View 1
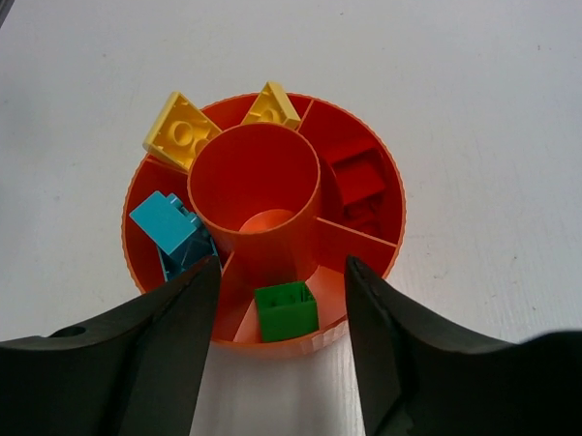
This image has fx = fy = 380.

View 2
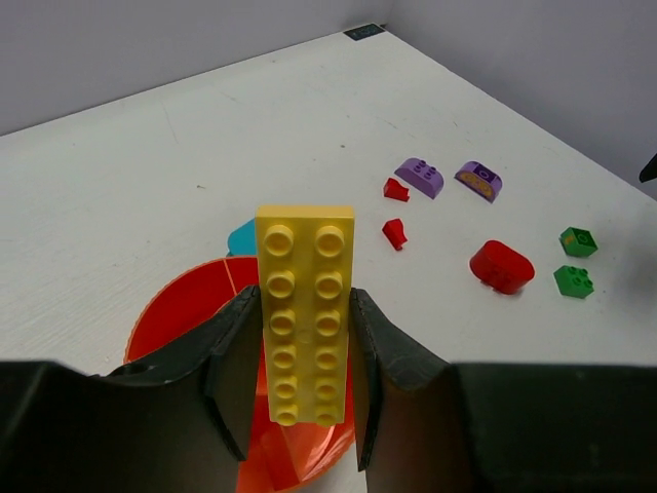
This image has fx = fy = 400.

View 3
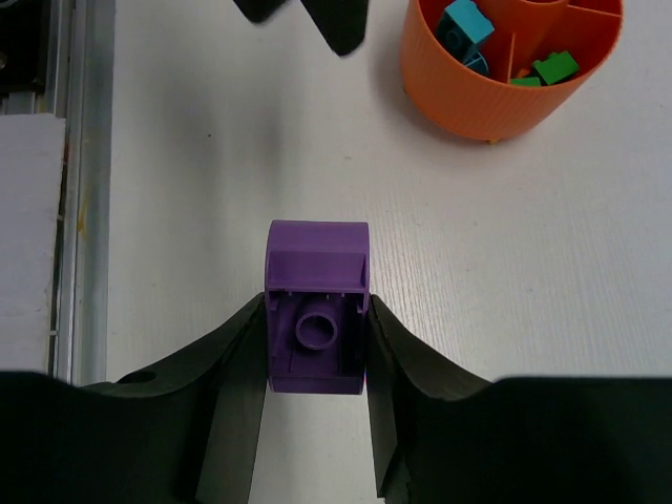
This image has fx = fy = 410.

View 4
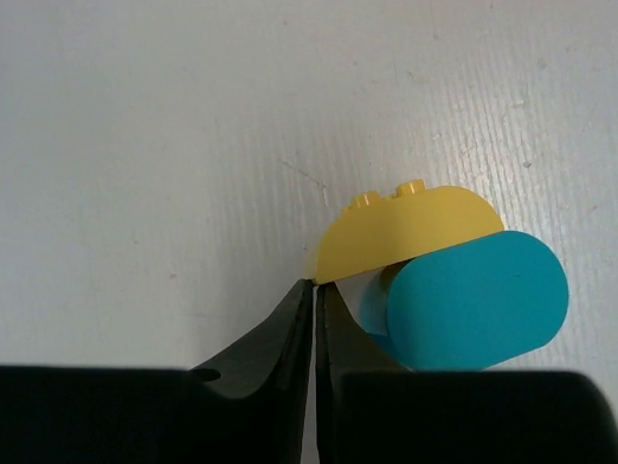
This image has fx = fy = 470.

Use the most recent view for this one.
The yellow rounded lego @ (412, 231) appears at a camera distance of 5.4in.
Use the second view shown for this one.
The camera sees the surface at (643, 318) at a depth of 19.5in.
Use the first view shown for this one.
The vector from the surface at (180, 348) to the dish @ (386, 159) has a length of 5.9in.
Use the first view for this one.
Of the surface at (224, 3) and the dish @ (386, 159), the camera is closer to the dish @ (386, 159).
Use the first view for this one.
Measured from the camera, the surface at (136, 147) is 13.4in away.
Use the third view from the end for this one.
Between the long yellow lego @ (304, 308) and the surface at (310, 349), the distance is 0.7in.
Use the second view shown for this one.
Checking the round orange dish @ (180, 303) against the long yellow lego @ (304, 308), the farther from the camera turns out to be the round orange dish.
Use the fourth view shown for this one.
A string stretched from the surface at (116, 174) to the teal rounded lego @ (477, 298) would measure 6.7in.
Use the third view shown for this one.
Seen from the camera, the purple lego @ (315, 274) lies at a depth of 4.9in.
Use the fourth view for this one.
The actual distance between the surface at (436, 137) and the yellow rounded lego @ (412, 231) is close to 2.6in.
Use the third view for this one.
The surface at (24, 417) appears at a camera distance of 1.4in.
